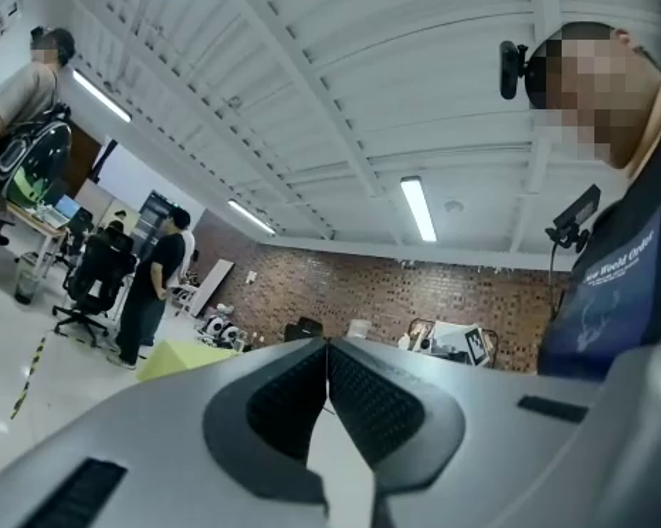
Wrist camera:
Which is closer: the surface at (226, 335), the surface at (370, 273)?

the surface at (370, 273)

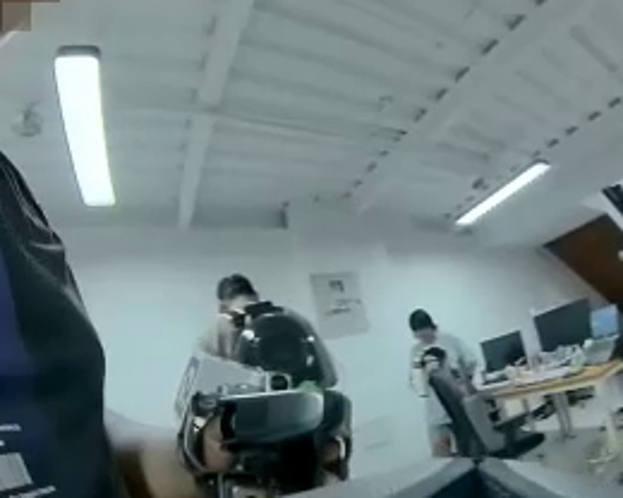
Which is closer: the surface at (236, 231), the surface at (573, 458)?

the surface at (573, 458)

